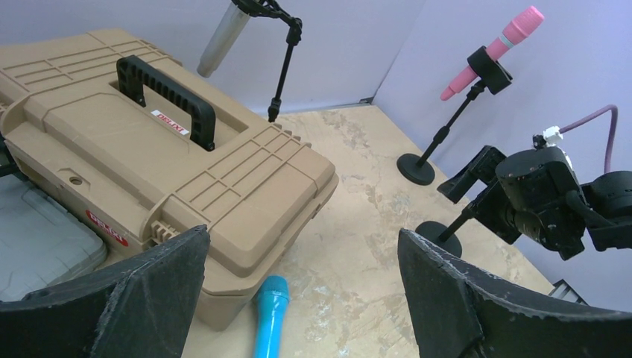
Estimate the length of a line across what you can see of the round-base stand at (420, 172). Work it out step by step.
Real span ≈ 10.8 cm
Endpoints: (399, 157), (432, 181)
Apparent span = sqrt((432 - 399)^2 + (181 - 157)^2) = 41 px
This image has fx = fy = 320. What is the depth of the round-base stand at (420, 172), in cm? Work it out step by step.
Depth = focal length * real span / apparent span = 320 * 10.8 / 41 = 84.3 cm
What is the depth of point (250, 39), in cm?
68.1
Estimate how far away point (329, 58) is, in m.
0.842
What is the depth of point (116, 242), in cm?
43.7
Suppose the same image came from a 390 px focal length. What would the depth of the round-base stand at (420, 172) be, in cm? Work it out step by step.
Depth = focal length * real span / apparent span = 390 * 10.8 / 41 = 102.7 cm
